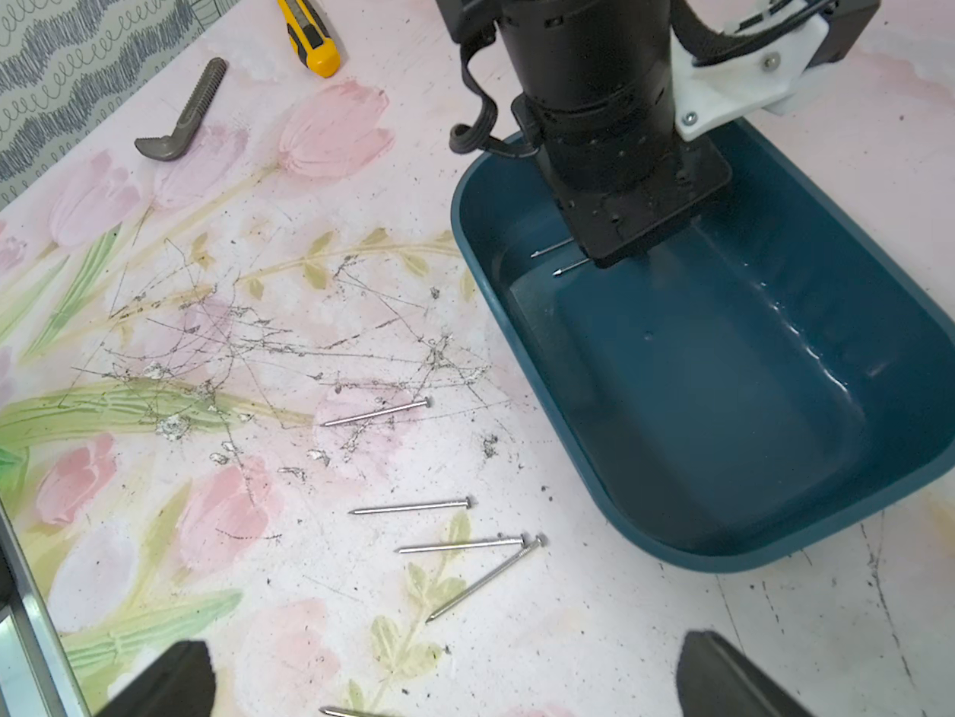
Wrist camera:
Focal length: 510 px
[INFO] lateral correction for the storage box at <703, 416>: right
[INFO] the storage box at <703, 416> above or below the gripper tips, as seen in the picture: above
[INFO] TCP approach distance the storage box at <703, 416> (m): 0.19
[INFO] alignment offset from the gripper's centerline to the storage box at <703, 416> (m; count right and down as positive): (0.15, 0.06)
